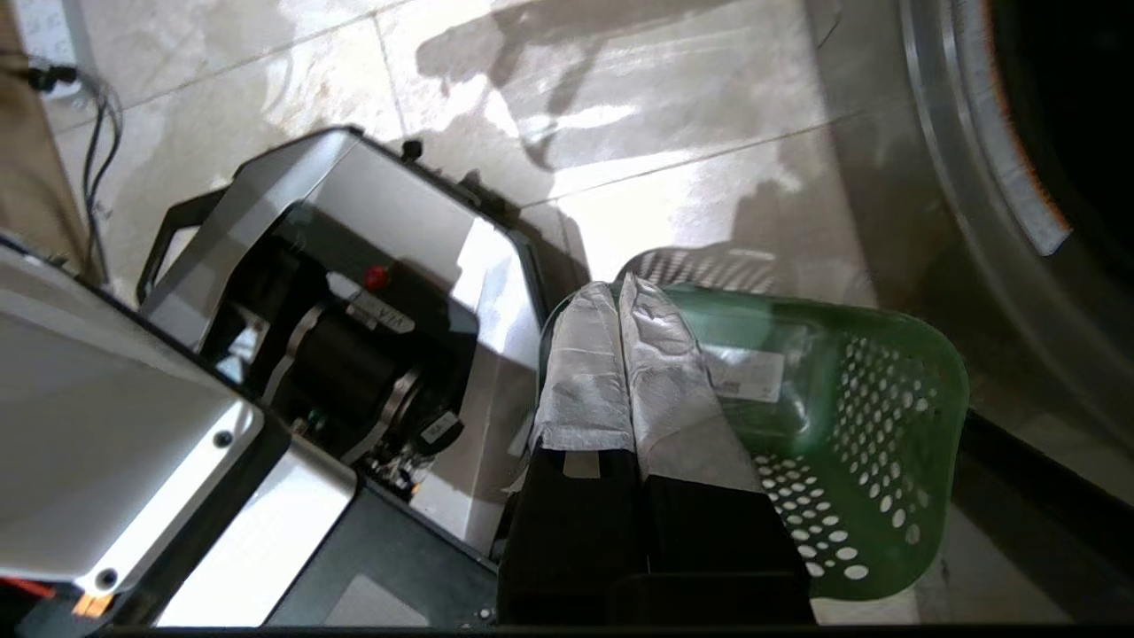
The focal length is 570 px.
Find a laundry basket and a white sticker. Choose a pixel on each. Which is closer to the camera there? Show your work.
Laundry basket: pixel (848, 424), depth ≈ 72.3 cm
White sticker: pixel (746, 370), depth ≈ 81.6 cm
Depths: 72.3 < 81.6
Answer: laundry basket
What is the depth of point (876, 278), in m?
0.763
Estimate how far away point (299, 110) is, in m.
0.891
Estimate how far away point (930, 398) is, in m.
0.538
